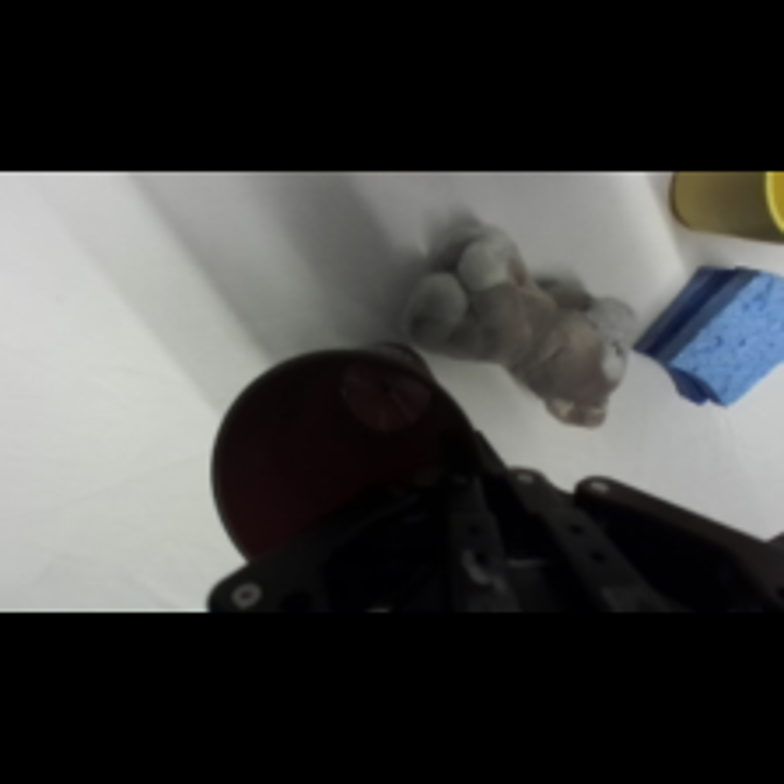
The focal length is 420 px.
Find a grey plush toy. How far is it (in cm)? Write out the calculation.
Location: (481, 302)
Endpoints: (431, 273), (623, 374)
Size in the image = √((623 − 431)² + (374 − 273)²) = 217 px
Actual size ≈ 11.8 cm
Depth = focal length × actual size / size in the image = 420 × 11.8 / 217 = 22.8 cm
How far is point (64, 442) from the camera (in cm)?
30.1
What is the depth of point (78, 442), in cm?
30.1
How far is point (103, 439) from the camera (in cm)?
30.1
